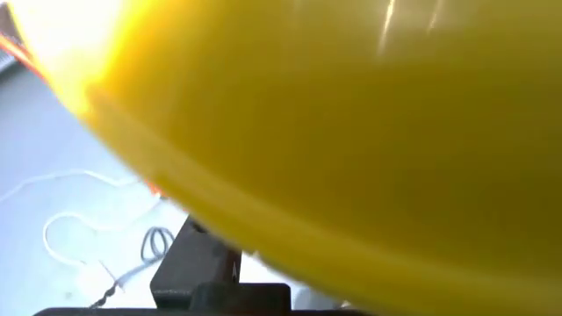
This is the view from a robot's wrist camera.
Judging from the image, how far is pixel [147, 273] from pixel [161, 246], in centimetres? Roughly is fine. Format: JSON

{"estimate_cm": 11}

Does pixel [147, 273] fall at a range of less than 64 cm from the camera? Format: JSON

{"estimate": false}

From where this photo was taken, how far away is pixel [161, 246], in centimetres? Roughly is fine. Format: JSON

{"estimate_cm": 118}

How far from the camera would you say pixel [61, 197] is, in centimetres? Roughly is fine. Format: JSON

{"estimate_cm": 126}

